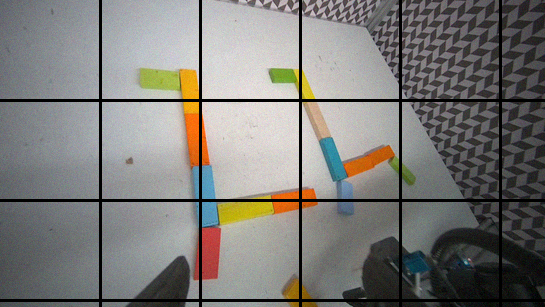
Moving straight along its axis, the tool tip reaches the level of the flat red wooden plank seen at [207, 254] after 127mm.
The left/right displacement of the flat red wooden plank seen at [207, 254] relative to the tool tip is 80mm left.
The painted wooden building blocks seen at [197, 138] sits 276mm from the gripper's fingertips.
